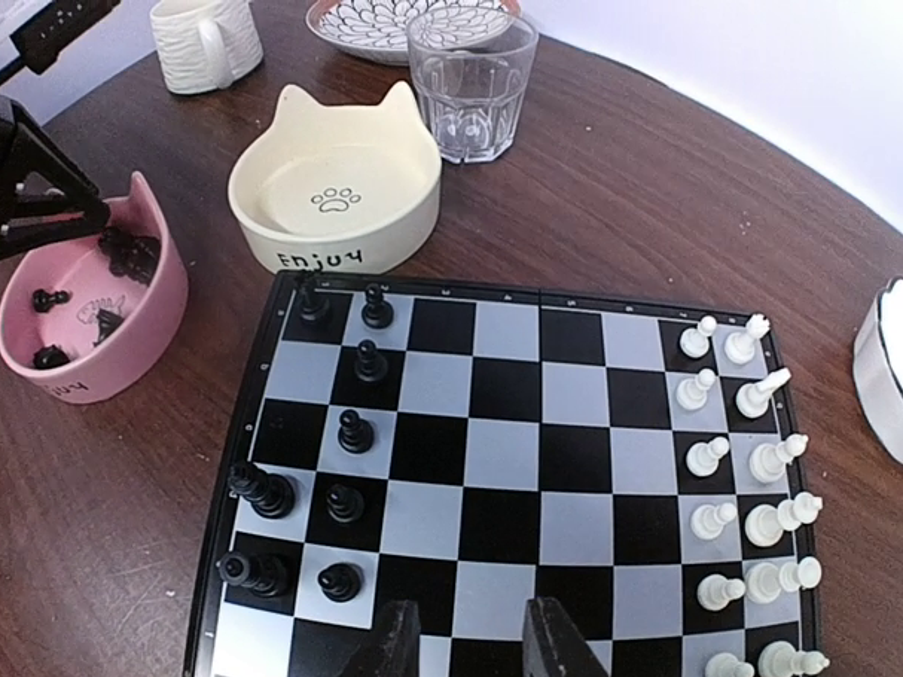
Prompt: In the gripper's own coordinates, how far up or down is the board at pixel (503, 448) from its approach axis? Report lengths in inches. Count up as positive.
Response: -1.5

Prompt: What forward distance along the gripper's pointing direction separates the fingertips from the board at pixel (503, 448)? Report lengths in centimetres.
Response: 11.9

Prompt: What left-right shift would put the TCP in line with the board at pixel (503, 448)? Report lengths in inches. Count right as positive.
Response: 0.6

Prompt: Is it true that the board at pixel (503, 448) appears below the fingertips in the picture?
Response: no

